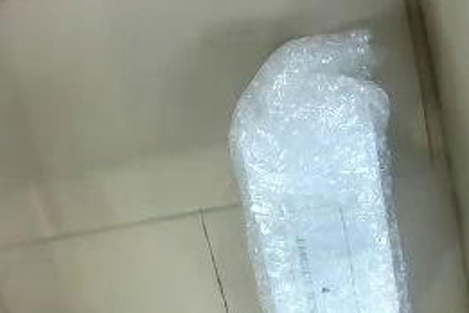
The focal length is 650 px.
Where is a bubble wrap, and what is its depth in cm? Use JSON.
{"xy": [309, 121], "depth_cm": 21.8}
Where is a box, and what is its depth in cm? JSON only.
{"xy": [26, 67], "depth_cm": 30.3}
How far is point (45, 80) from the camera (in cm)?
30.4
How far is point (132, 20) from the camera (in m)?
0.294
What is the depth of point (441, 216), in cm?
30.8
